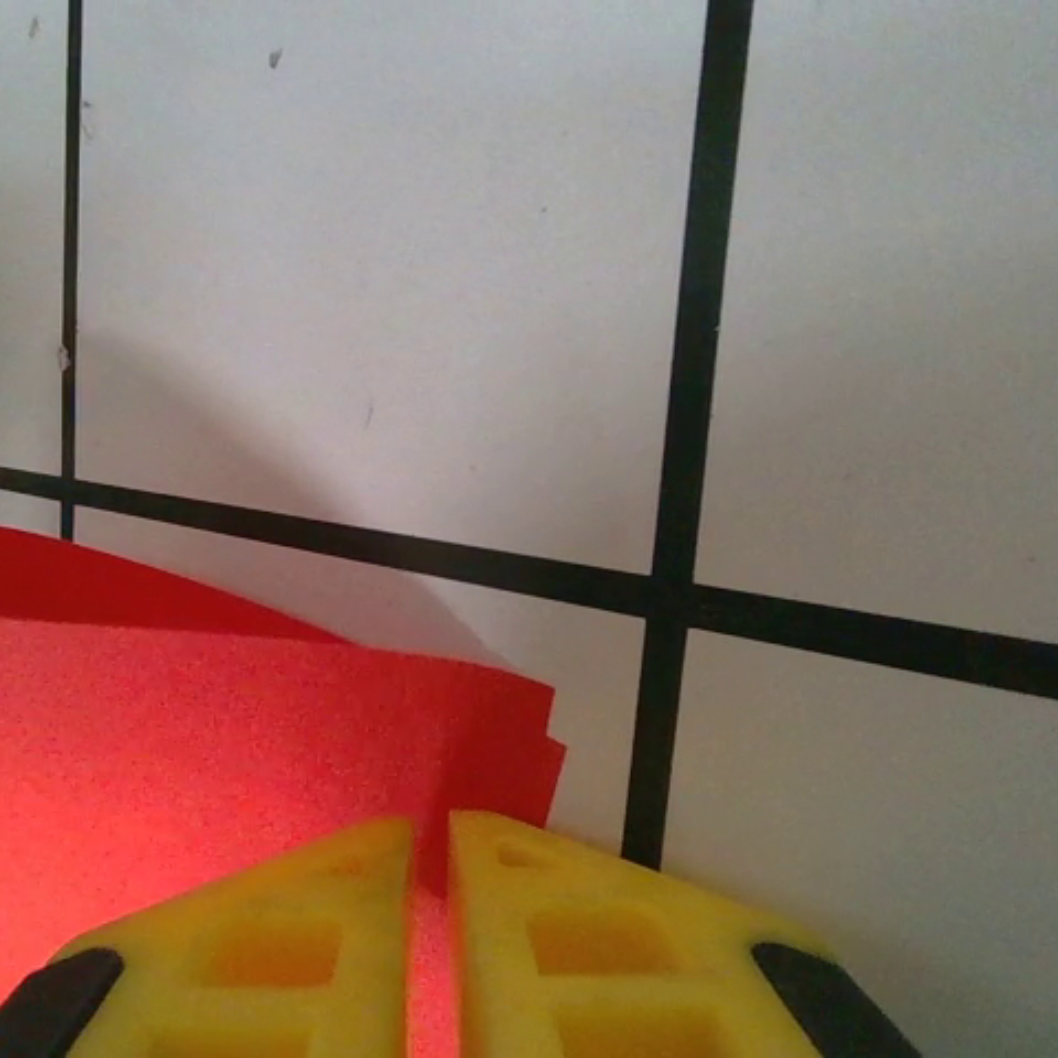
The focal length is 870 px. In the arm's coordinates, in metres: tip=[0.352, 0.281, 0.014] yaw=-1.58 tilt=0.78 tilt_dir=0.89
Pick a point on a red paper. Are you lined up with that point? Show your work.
Red paper: at (73, 732)
Spot straight below the gripper: (453, 849)
Gap right in the picture ≈ -0.042 m
Gap up in the picture ≈ 0.012 m
Picture right, in the arm's axes = (cos(yaw), sin(yaw)) = (cos(-1.58), sin(-1.58)) = (-0.009, -1.000)
Picture up, in the arm's axes = (-sin(yaw), cos(yaw)) = (1.000, -0.009)
Move = gap right * picture right + gap up * picture up = -0.042 * (-0.009, -1.000) + 0.012 * (1.000, -0.009) = (0.012, 0.042) m
New position = tip + move = (0.352, 0.281) + (0.012, 0.042) = (0.364, 0.323) m
Length of the move = sqrt(0.012^2 + 0.042^2) = 0.044 m
Lined up (within 0.02 m)? 0.044 >= 0.02, so no
